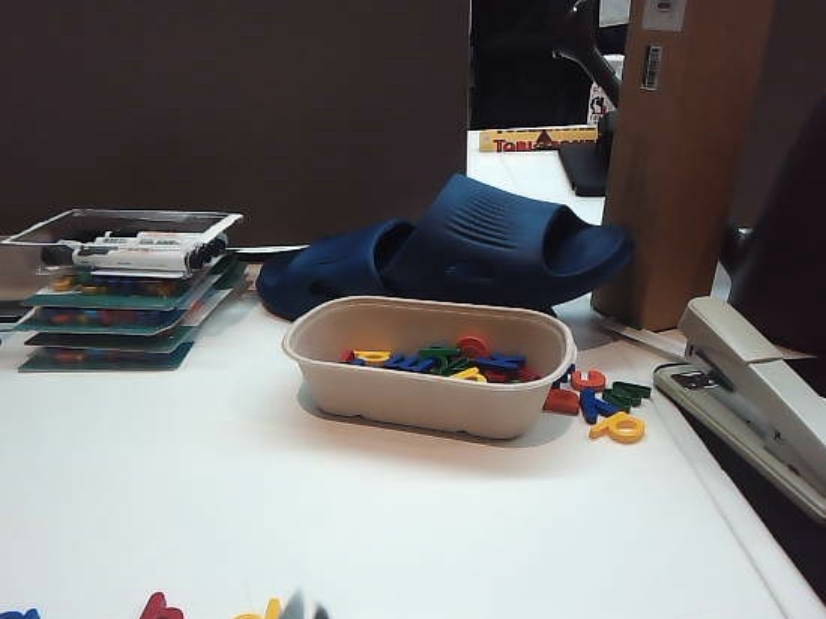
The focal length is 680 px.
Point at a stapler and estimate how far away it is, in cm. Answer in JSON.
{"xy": [736, 383], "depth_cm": 40.8}
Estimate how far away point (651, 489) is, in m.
0.383
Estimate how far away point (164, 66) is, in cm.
63.7
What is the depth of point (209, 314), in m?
0.631
